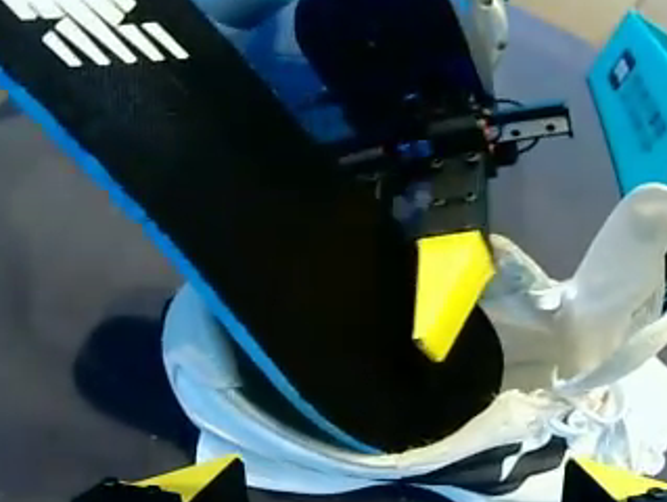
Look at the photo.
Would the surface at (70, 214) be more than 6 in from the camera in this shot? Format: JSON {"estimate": true}
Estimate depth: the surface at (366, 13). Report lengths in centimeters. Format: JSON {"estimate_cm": 15.4}
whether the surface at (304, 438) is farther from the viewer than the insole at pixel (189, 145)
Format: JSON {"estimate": true}
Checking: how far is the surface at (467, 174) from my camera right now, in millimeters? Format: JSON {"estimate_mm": 162}
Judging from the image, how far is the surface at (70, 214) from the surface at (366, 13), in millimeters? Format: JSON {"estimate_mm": 237}
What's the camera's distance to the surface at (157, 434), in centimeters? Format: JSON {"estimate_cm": 20.0}
